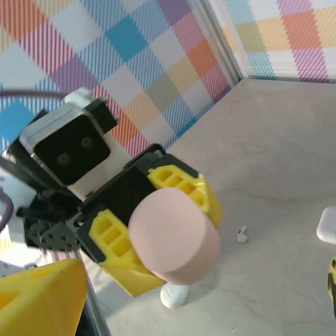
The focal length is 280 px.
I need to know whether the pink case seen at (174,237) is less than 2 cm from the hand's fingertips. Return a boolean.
False
